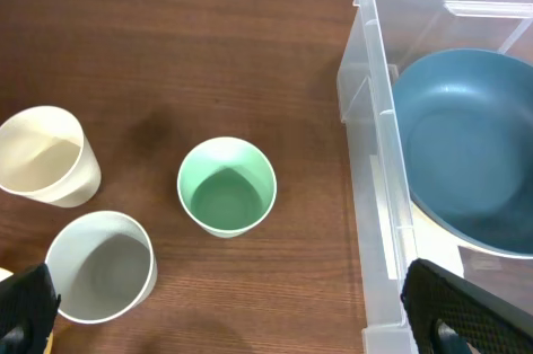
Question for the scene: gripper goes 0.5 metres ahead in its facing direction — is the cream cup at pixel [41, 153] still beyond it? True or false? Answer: false
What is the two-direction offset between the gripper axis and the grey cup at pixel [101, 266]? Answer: left 0.121 metres, then down 0.171 metres
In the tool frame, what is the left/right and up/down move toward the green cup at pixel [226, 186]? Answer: left 0.006 metres, then down 0.115 metres
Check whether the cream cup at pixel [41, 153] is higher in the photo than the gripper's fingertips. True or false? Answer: true
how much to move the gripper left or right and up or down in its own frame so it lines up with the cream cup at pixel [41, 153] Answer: left 0.175 metres, then down 0.075 metres
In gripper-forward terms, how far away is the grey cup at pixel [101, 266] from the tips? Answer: approximately 0.185 metres
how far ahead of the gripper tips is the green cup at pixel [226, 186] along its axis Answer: approximately 0.236 metres
